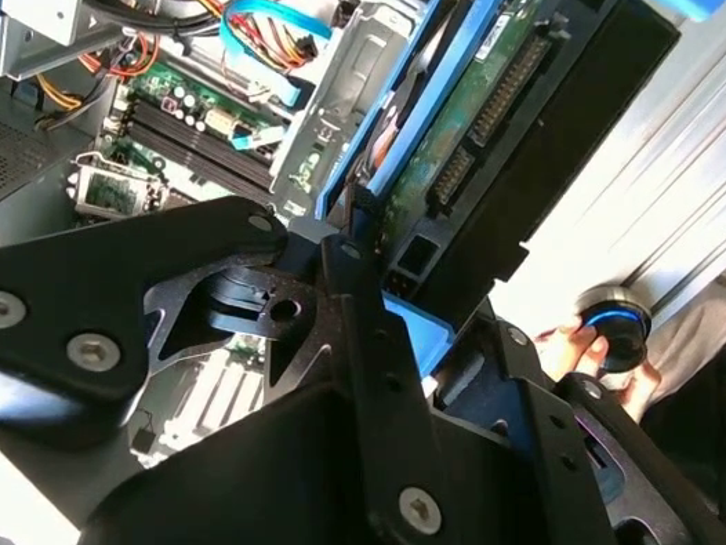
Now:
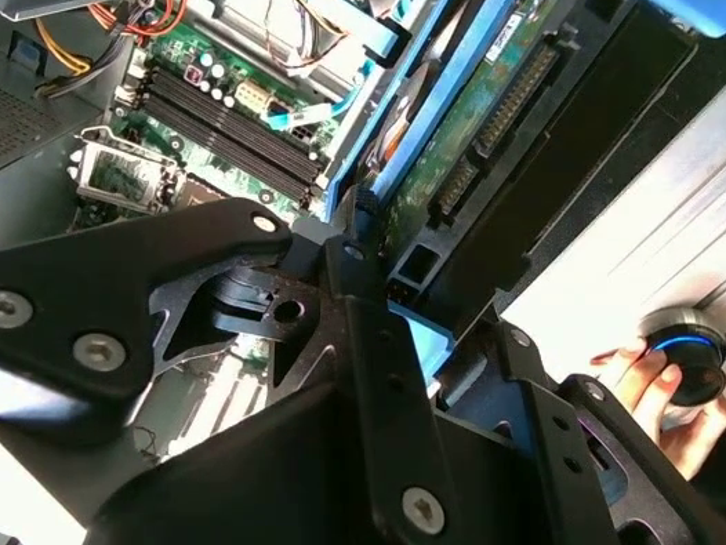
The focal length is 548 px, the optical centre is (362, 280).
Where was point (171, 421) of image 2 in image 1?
[164, 406]
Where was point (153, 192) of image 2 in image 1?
[141, 206]
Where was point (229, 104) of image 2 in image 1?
[201, 128]
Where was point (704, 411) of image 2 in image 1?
[634, 377]
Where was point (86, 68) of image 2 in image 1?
[77, 104]
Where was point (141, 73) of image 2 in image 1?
[124, 106]
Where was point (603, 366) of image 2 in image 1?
[546, 342]
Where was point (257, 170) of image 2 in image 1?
[229, 183]
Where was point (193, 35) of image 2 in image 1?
[167, 71]
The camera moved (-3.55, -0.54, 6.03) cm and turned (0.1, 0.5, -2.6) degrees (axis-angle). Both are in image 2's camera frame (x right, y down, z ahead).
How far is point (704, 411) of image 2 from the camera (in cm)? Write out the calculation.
Match in image 1: (634, 377)
Lens distortion: small
Without the rotation = (634, 377) rotated by (-0.1, -0.5, 2.6) degrees = (623, 390)
Disparity in x = 623 - 704 = -81 px
Pixels from centre = 623 - 362 = 261 px
Depth = (focal length * move right - pixels from centre * move ahead) / disparity = (548 * (-3.55) - 261 * 6.03) / (-81) = (-1945.4 - 1573.83) / (-81) = -3519.23 / (-81) = 43.4 cm
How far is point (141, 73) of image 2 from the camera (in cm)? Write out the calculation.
Match in image 1: (124, 106)
Lens distortion: small
Without the rotation = (124, 106) rotated by (-0.1, -0.5, 2.6) degrees = (127, 96)
Disparity in y = 96 - 73 = 23 px
Pixels from centre = 96 - 280 = -184 px
Depth = (focal length * move down - pixels from centre * move ahead) / disparity = (548 * (-0.54) - (-184) * 6.03) / 23 = (-295.92 - (-1109.52)) / 23 = 813.6 / 23 = 35.4 cm
